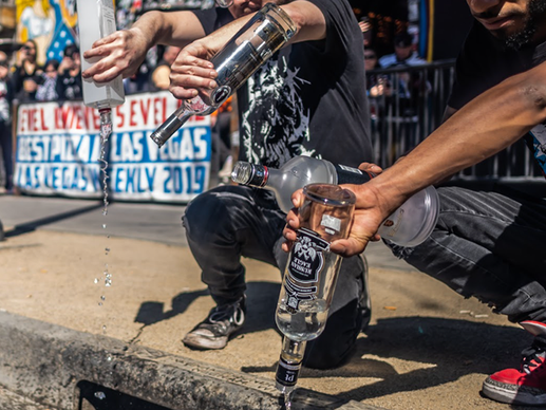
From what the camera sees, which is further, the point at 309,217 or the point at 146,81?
the point at 146,81

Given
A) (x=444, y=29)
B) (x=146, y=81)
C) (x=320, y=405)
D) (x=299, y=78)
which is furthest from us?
(x=146, y=81)

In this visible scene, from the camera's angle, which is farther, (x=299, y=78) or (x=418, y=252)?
(x=299, y=78)

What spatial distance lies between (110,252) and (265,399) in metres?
3.42

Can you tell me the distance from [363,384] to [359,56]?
1.26 m

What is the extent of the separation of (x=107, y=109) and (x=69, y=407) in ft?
3.98

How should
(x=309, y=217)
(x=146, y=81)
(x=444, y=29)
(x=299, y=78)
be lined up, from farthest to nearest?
(x=146, y=81) → (x=444, y=29) → (x=299, y=78) → (x=309, y=217)

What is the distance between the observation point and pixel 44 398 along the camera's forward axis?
2977mm

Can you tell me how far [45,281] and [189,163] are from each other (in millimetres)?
4418

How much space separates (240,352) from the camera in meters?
3.02

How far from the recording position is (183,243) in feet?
19.7

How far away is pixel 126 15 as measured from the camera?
1303 cm

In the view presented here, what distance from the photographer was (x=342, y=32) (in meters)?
2.78

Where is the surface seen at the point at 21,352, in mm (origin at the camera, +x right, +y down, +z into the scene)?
(-1086, 639, 3128)

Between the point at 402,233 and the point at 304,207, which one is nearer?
the point at 304,207

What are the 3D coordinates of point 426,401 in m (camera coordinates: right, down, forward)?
(0.49, 0.63, 2.45)

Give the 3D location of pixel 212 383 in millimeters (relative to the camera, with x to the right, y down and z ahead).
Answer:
(-204, 603, 2508)

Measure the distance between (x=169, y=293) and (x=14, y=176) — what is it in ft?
25.3

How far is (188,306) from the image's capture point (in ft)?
12.7

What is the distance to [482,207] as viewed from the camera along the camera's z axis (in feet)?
8.47

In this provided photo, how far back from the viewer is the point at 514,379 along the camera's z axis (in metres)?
2.46

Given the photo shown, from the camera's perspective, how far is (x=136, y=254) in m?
5.52

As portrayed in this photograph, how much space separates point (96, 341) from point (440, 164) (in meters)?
1.72
